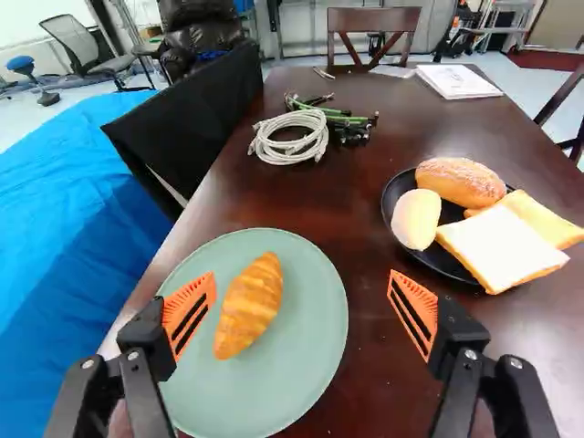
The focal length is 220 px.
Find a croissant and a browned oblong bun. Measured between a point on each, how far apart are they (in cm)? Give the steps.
Croissant: at (249, 306), depth ≈ 25.4 cm
Browned oblong bun: at (460, 181), depth ≈ 34.0 cm
Difference across the image ≈ 35.2 cm
Depth difference = 34.0 - 25.4 = 8.6 cm
Straight-line distance = √(difference across the image² + depth difference²) = √(35.2² + 8.6²) = 36.2 cm
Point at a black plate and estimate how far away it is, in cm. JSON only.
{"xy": [390, 193], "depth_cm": 40.5}
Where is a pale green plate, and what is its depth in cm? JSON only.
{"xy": [315, 366], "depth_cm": 24.0}
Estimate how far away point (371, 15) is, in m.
0.892
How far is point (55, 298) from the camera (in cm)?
61.4
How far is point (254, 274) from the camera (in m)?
0.280
